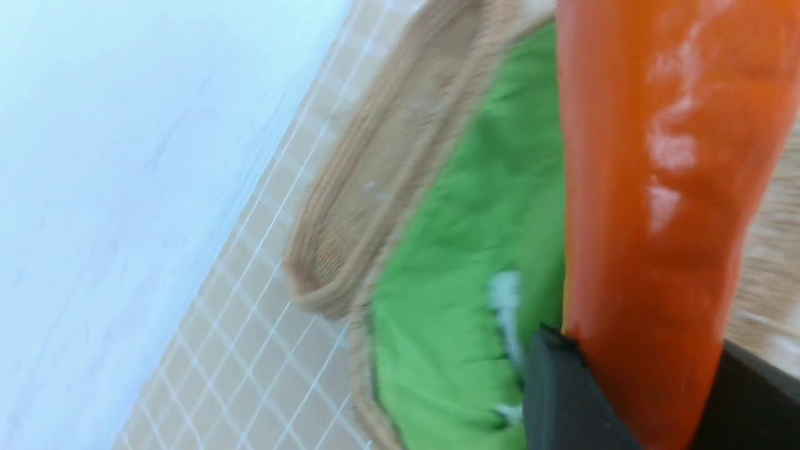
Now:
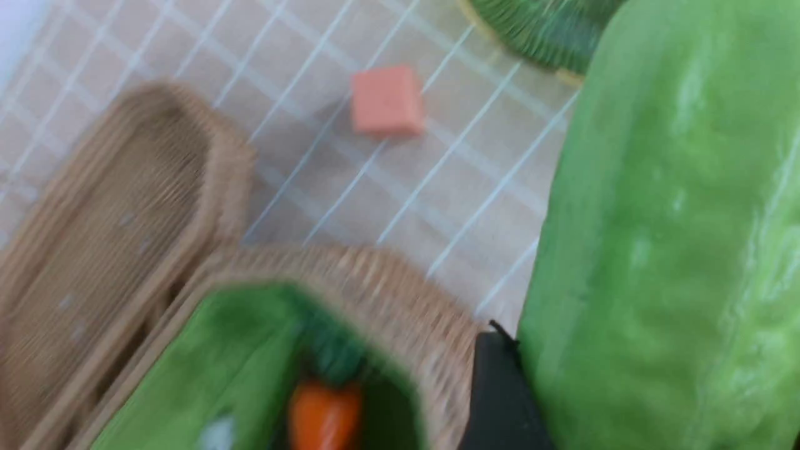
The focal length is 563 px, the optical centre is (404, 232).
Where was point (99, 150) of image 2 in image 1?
[398, 58]
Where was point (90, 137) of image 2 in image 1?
[392, 52]
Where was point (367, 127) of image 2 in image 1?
out of view
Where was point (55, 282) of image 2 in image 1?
[362, 172]
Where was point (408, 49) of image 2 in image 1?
out of view
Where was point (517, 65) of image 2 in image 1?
out of view
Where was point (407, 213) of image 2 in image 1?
hidden
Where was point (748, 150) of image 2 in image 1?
out of view
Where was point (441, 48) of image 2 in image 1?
out of view
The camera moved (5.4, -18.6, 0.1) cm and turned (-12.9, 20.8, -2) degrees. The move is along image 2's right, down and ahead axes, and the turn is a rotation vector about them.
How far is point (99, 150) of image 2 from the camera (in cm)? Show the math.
Same point in image 1: (398, 58)
Lens distortion: small
Corrected for the turn = (398, 58) rotated by (12.9, -20.8, 2) degrees = (180, -120)
Disparity in y = -120 - 150 = -270 px
Pixels from centre = -120 - 232 = -352 px
Depth = (focal length * move down - pixels from centre * move ahead) / disparity = (563 * (-18.6) - (-352) * 0.1) / (-270) = (-10471.8 - (-35.2)) / (-270) = -10436.6 / (-270) = 38.7 cm
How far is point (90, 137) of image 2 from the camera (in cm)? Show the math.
Same point in image 1: (392, 52)
Lens distortion: small
Corrected for the turn = (392, 52) rotated by (12.9, -20.8, 2) degrees = (172, -129)
Disparity in y = -129 - 137 = -266 px
Pixels from centre = -129 - 232 = -361 px
Depth = (focal length * move down - pixels from centre * move ahead) / disparity = (563 * (-18.6) - (-361) * 0.1) / (-266) = (-10471.8 - (-36.1)) / (-266) = -10435.7 / (-266) = 39.2 cm
